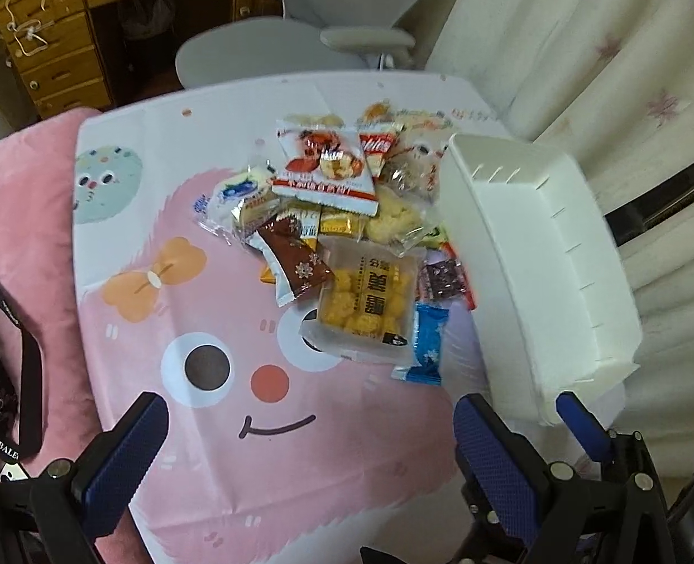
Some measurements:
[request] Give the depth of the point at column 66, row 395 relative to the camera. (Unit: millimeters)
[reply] approximately 330 millimeters
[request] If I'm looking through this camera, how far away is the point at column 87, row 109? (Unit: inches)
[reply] approximately 19.2 inches
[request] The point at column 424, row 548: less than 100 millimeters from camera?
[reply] no
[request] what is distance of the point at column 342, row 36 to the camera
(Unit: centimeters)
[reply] approximately 47.6 centimeters
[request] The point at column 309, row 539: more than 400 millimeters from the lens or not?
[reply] no
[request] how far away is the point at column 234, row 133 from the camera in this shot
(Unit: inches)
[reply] approximately 14.8 inches
